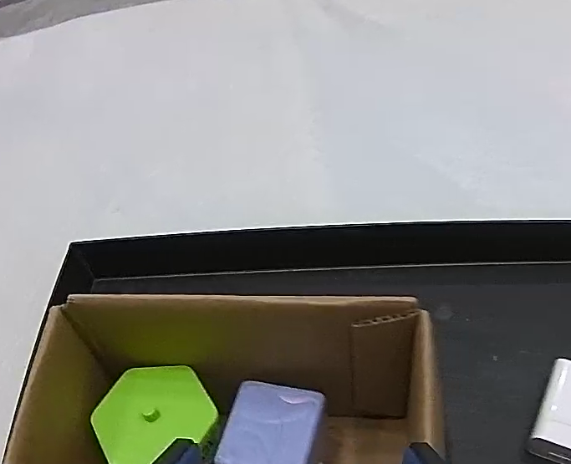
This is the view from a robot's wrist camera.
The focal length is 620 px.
- more distant of the point at <370, 171> / the cardboard box seen at <429, 389>: the point at <370, 171>
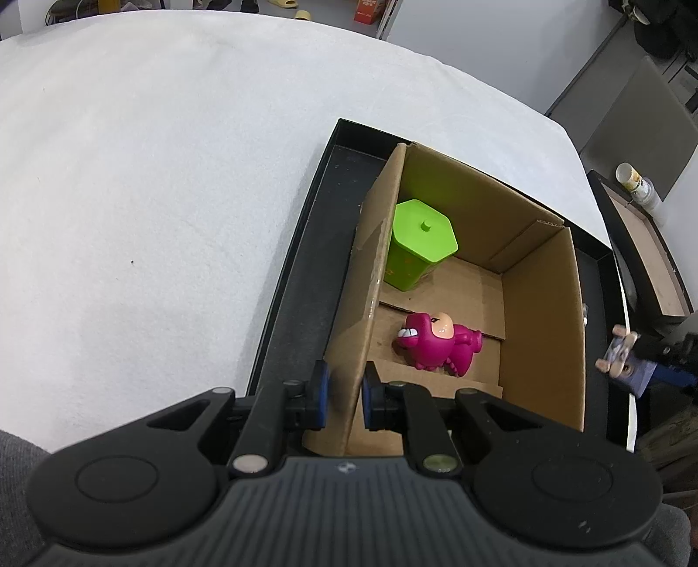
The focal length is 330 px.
- more distant of the open cardboard box seen at <367, 314> / the magenta dinosaur toy seen at <436, 345>: the magenta dinosaur toy
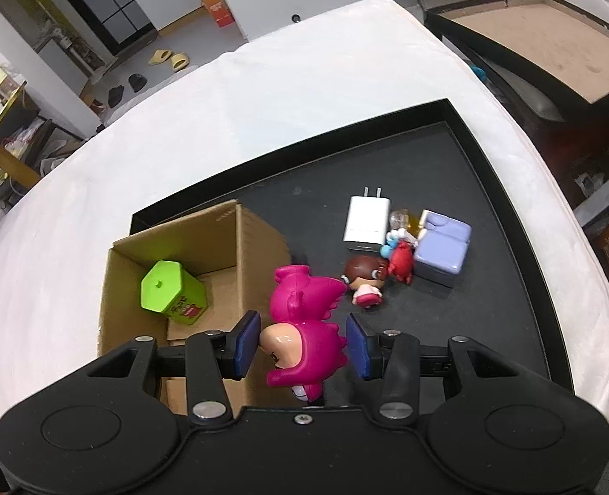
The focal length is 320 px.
- more distant of the point at <85, 282> / the pink figurine seen at <305, 328>: the point at <85, 282>
